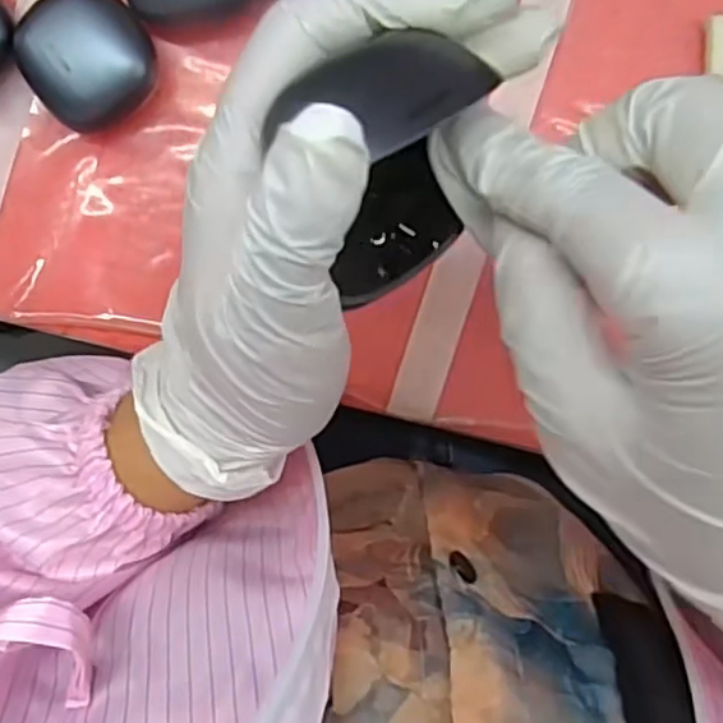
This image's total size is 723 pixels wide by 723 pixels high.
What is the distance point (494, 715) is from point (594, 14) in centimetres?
26.5

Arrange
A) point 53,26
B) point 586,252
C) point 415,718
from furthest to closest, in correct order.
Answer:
point 53,26 → point 415,718 → point 586,252

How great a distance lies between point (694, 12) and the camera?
1.054 ft

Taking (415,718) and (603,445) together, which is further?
(415,718)

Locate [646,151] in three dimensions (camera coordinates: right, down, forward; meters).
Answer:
(0.060, -0.045, 0.168)

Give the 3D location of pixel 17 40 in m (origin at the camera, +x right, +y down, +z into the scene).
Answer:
(-0.138, -0.129, 0.289)

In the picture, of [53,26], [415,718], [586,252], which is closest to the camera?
[586,252]

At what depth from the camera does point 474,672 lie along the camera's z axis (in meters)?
0.213

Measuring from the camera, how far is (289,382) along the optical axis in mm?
177

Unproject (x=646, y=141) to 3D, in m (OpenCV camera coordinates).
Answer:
(0.060, -0.047, 0.167)

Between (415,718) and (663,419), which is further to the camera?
(415,718)

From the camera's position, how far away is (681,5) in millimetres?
320

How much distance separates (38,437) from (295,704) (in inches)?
4.83

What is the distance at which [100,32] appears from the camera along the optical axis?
28.9 cm

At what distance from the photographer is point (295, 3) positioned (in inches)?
6.72

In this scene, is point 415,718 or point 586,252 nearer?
point 586,252

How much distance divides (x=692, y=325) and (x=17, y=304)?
0.273m

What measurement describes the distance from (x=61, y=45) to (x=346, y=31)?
165mm

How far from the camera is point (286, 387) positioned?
179 millimetres

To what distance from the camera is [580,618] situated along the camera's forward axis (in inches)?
10.12

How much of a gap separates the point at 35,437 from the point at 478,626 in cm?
14.2

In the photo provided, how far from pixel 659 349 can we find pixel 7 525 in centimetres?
17.8

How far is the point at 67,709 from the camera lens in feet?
0.610
